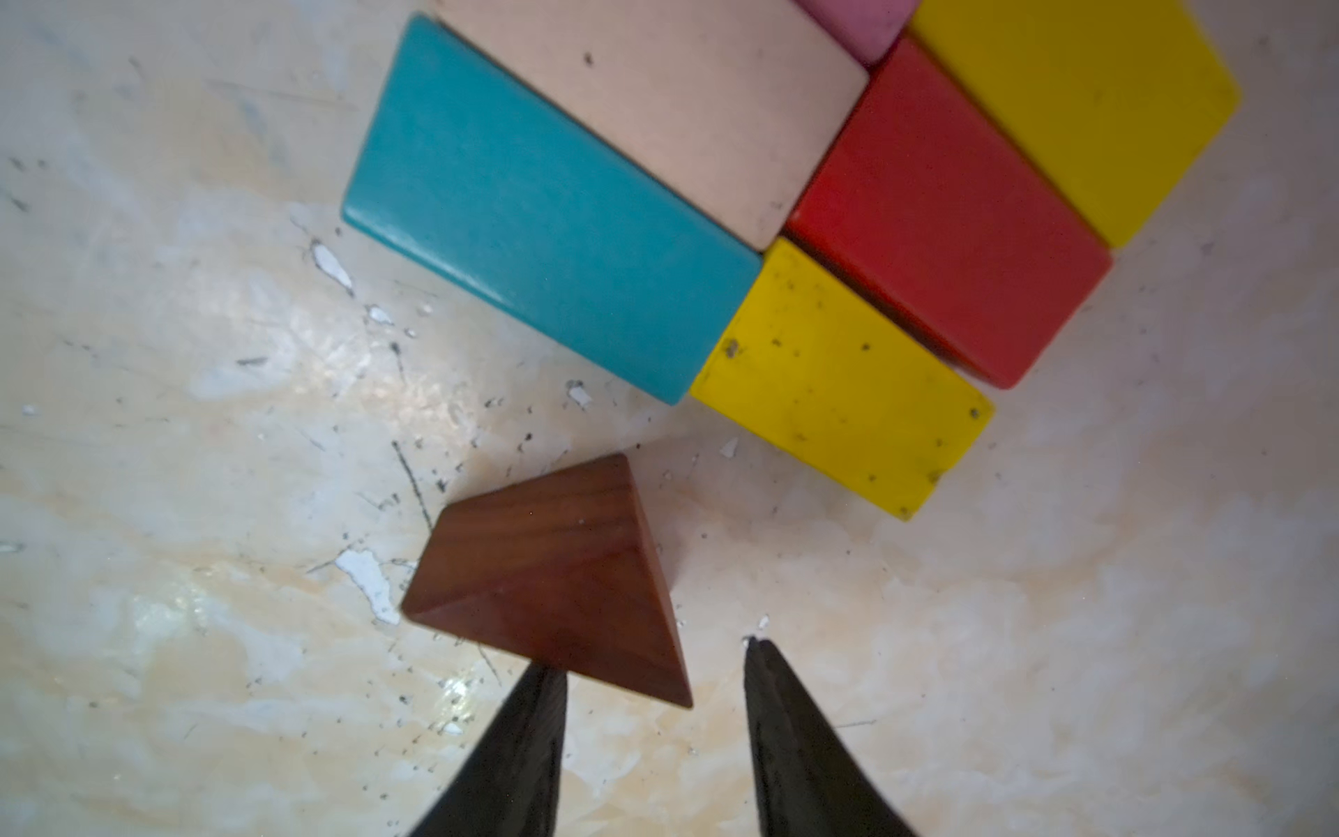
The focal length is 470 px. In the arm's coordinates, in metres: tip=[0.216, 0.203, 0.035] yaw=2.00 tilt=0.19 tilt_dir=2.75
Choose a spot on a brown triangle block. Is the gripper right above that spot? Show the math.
Brown triangle block: pixel (537, 577)
Where the gripper would land: (655, 670)
Gap right in the picture: about -0.022 m
Gap up in the picture: about 0.027 m
Picture right, in the arm's axes = (cos(yaw), sin(yaw)) = (cos(2.00), sin(2.00)) = (-0.416, 0.909)
Picture up, in the arm's axes = (-sin(yaw), cos(yaw)) = (-0.909, -0.416)
Move = gap right * picture right + gap up * picture up = -0.022 * (-0.416, 0.909) + 0.027 * (-0.909, -0.416) = (-0.015, -0.031) m
Goal = tip + move = (0.216, 0.203) + (-0.015, -0.031) = (0.201, 0.172) m
Length of the move = sqrt((-0.015)^2 + (-0.031)^2) = 0.034 m
Lined up (within 0.02 m)? 0.034 >= 0.02, so no
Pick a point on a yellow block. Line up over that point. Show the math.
Yellow block: pixel (816, 373)
Where the gripper would land: (655, 670)
Gap right in the picture: about 0.032 m
Gap up in the picture: about 0.055 m
Picture right, in the arm's axes = (cos(yaw), sin(yaw)) = (cos(2.00), sin(2.00)) = (-0.416, 0.909)
Picture up, in the arm's axes = (-sin(yaw), cos(yaw)) = (-0.909, -0.416)
Move = gap right * picture right + gap up * picture up = 0.032 * (-0.416, 0.909) + 0.055 * (-0.909, -0.416) = (-0.063, 0.006) m
Goal = tip + move = (0.216, 0.203) + (-0.063, 0.006) = (0.153, 0.209) m
Length of the move = sqrt((-0.063)^2 + 0.006^2) = 0.063 m
Lined up before moving (within 0.02 m)? 0.063 >= 0.02, so no
